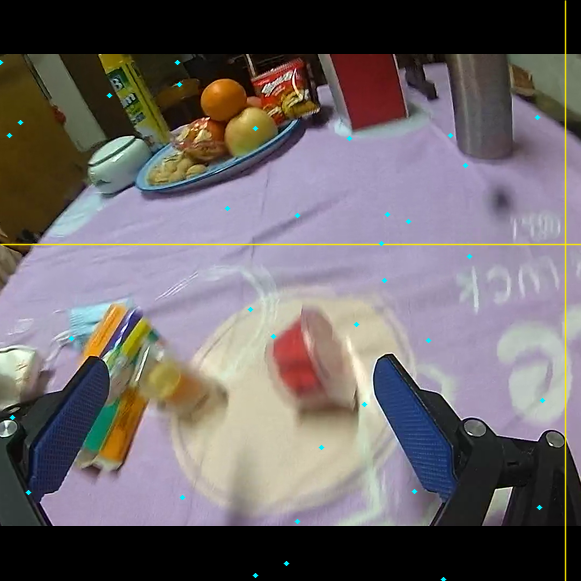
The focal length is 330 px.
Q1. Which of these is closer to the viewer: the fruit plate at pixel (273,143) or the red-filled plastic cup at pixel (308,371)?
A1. Closer: the red-filled plastic cup

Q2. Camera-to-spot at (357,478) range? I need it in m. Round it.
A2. It's roughly 0.14m from the lens.

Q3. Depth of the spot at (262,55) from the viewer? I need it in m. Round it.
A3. It's 2.96m away.

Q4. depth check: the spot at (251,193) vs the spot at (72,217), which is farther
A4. The more distant is the spot at (72,217).

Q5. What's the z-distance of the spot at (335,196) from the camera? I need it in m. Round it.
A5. Looks like 0.32m.

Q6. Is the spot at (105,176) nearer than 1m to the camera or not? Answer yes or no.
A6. yes

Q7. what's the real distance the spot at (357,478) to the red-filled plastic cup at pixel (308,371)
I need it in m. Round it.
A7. Roughly 0.06m in a straight line.

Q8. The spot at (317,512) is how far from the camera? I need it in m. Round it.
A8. The spot at (317,512) sits about 0.14m away.

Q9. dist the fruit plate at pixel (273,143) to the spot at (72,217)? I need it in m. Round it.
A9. Best guess: 0.45m.

